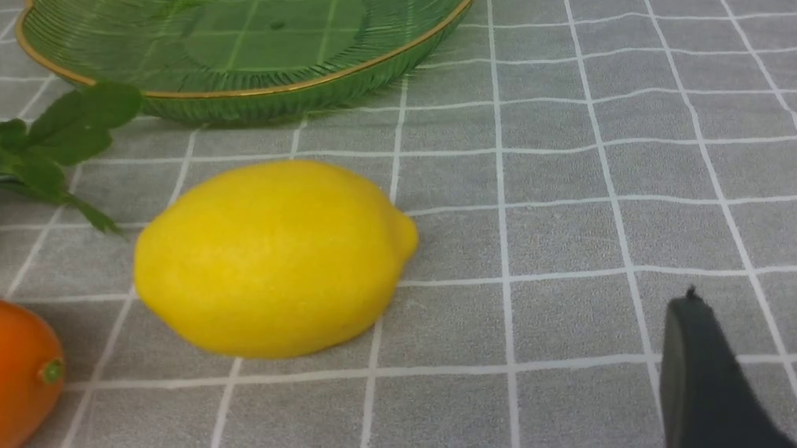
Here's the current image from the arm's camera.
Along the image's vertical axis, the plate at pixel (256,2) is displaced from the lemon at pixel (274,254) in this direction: up.
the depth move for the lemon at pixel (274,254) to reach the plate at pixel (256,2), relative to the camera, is farther
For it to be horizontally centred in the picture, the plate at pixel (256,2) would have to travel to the right.
